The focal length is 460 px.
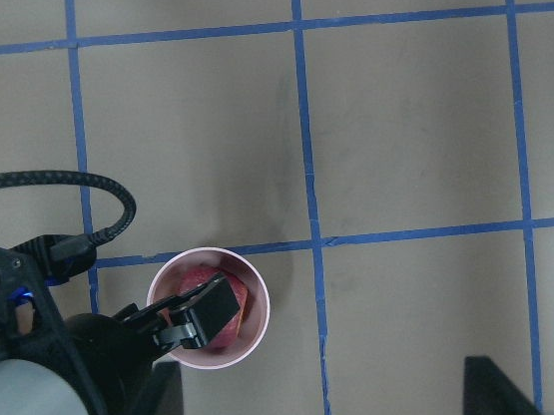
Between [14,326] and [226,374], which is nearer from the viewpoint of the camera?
[14,326]

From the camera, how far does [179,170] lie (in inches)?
19.97

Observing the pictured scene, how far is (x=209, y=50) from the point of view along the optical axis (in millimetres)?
506

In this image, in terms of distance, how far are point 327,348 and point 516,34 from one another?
409 mm

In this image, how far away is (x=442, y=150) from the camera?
0.511 metres

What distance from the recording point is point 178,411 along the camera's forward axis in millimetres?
142

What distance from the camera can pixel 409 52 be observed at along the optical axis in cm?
50.9

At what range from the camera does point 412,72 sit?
50.9 cm

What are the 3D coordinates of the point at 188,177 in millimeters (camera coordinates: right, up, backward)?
(-97, 33, -507)

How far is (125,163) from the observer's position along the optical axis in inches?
19.93

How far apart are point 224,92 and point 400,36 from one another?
0.205m

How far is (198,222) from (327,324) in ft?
0.595

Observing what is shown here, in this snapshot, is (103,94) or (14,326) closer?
(14,326)

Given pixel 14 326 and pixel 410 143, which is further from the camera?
pixel 410 143

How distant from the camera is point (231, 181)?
50.8 cm

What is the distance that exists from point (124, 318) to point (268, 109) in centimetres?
28.7

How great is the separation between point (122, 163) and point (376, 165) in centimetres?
27.8

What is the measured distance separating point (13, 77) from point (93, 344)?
37.6cm

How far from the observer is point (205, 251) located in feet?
1.526

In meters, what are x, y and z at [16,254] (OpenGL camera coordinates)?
(-0.141, -0.026, -0.253)

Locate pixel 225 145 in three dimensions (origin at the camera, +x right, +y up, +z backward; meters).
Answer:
(-0.057, 0.068, -0.508)
